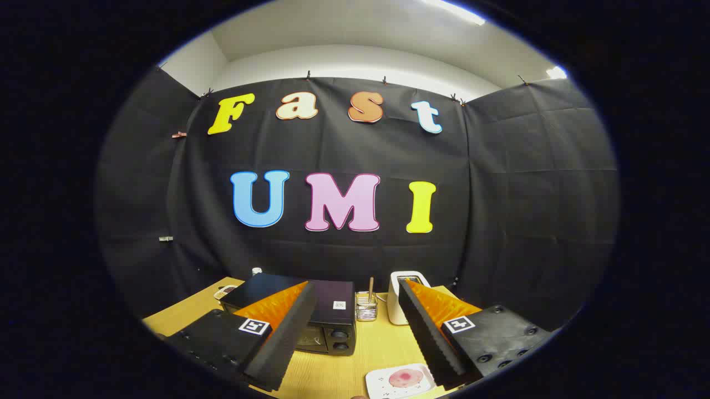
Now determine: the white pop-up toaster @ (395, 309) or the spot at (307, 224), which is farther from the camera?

My answer is the spot at (307, 224).

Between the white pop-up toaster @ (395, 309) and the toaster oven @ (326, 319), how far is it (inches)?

Just about 11.0 in.

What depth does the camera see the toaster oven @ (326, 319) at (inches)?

About 11.5 in.

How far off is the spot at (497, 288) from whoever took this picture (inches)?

Its depth is about 26.6 in.

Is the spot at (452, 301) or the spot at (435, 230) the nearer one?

The closer one is the spot at (452, 301).

